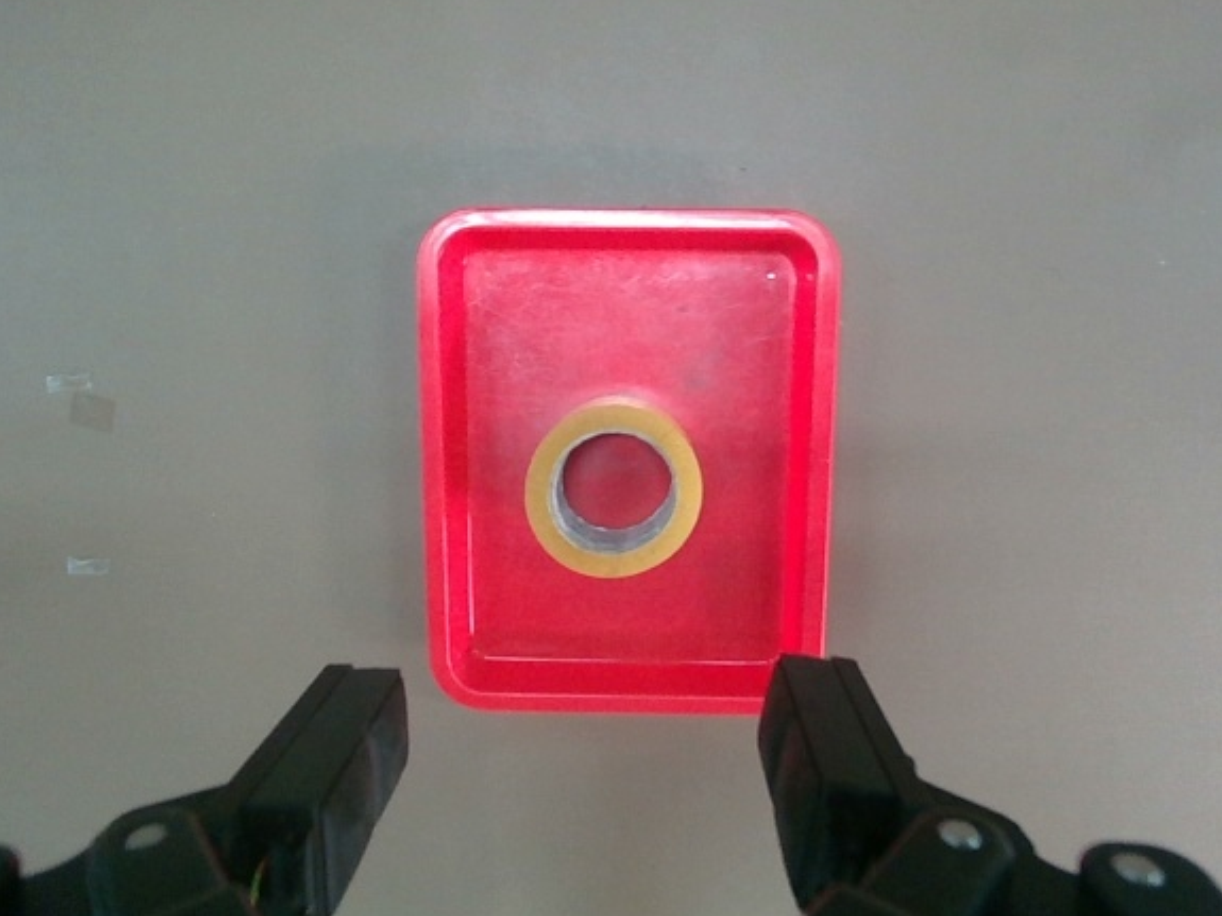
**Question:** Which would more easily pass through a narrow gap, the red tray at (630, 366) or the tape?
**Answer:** the tape

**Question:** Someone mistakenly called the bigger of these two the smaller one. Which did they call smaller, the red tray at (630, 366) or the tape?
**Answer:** the red tray

